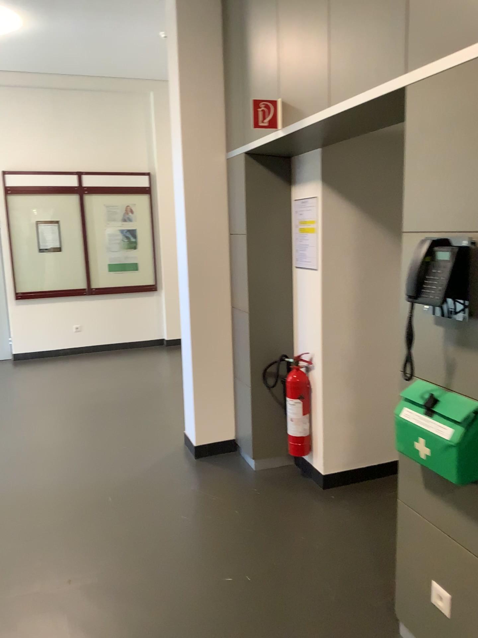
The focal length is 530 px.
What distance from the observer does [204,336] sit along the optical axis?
3764 mm

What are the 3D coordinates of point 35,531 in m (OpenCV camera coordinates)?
(-1.11, 1.20, 2.91)

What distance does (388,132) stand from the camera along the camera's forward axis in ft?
9.78

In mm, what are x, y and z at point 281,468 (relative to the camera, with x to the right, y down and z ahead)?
(293, 1055, 3572)

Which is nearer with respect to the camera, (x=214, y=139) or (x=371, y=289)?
(x=371, y=289)

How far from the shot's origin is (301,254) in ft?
11.1

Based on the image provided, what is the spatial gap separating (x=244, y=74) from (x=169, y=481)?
2.58 meters

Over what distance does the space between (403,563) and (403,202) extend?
4.48 feet

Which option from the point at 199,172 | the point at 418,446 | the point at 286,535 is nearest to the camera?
the point at 418,446

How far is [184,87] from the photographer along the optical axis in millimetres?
3471

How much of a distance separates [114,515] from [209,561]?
703 mm

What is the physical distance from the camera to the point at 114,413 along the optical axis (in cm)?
471

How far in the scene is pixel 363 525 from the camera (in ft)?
9.45

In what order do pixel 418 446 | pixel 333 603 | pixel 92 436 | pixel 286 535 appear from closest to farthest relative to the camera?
pixel 418 446
pixel 333 603
pixel 286 535
pixel 92 436

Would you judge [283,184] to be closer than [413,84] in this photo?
No

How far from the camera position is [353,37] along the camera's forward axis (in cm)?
209

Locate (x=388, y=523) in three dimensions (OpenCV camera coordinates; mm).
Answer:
(821, 1152, 2889)

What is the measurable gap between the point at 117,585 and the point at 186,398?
61.3 inches

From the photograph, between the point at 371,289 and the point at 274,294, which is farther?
the point at 274,294

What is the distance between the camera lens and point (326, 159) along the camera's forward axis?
2.99 meters

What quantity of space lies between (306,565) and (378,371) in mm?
1276

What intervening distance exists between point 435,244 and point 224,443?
260 centimetres

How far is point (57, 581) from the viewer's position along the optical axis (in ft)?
8.16
